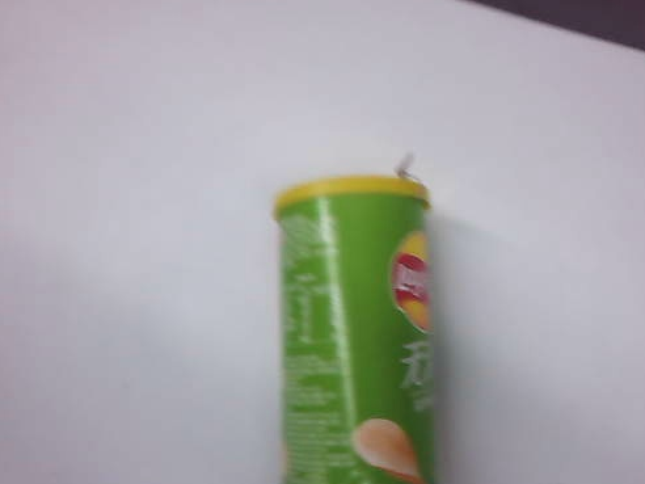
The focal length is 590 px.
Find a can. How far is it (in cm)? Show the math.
Location: (357, 409)
Endpoints: (281, 392), (433, 387)
Apparent size = sqrt((433 - 281)^2 + (392 - 387)^2) = 152 px
Actual size ≈ 6.3 cm
Distance from the camera = focal length * actual size / apparent size = 590 * 6.3 / 152 = 24.5 cm
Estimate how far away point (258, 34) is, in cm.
35.0
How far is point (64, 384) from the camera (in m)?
0.336
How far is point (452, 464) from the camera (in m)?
0.288
